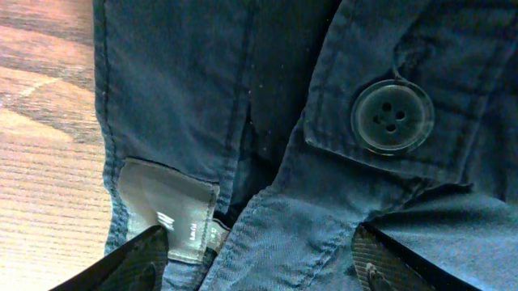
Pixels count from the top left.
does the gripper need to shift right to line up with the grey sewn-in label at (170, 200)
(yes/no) No
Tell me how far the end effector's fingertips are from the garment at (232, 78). 5.8 centimeters
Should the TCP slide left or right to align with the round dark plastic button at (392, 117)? Right
